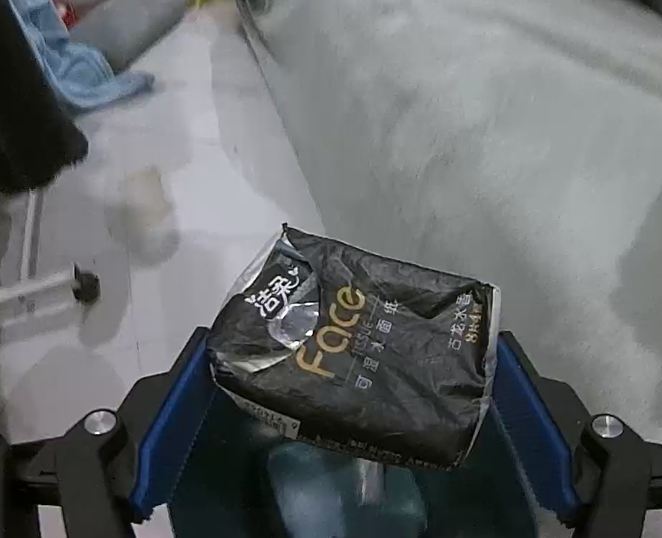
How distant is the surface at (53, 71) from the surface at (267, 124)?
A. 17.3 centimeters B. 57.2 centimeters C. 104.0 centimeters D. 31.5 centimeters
B.
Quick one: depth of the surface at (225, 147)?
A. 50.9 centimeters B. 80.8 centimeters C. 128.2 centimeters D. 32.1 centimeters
B.
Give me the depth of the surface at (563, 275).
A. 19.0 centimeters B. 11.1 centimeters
A.
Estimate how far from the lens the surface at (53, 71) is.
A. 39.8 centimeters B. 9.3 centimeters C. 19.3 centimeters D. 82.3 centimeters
D.
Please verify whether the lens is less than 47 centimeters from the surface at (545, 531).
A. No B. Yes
B.
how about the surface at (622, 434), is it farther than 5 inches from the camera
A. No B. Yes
A.
